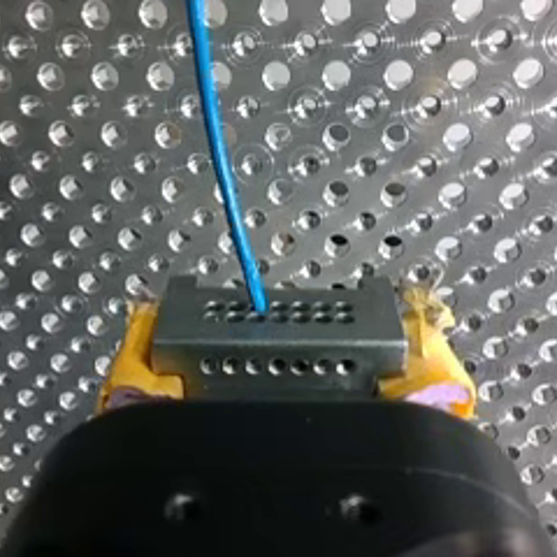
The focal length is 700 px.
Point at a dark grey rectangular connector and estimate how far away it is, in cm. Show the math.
Position in the image: (316, 346)
Edges: (154, 337), (404, 337)
Size in the image = 404 - 154 = 250 px
Real size: about 4.4 cm
Depth = focal length * real size / size in the image = 700 * 4.4 / 250 = 12.3 cm
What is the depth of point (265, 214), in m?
0.25
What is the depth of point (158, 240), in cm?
26.2
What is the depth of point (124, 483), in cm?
7.8
